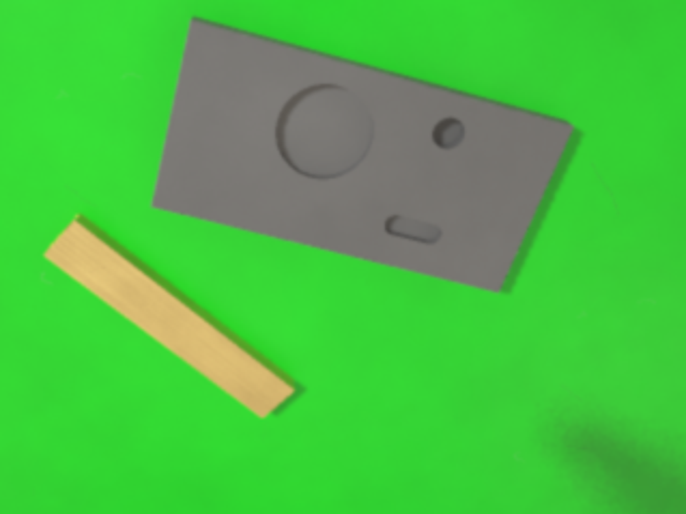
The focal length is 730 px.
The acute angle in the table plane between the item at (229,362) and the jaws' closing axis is 43 deg.
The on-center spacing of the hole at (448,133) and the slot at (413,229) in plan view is 3.5 cm.
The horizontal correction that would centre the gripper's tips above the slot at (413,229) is 4.4 cm.
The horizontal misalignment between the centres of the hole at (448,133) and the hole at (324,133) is 4.0 cm.
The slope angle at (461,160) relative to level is 1 deg.
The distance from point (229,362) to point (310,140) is 9.0 cm.
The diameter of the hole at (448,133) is 1.0 cm.
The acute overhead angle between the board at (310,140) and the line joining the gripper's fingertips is 16 deg.
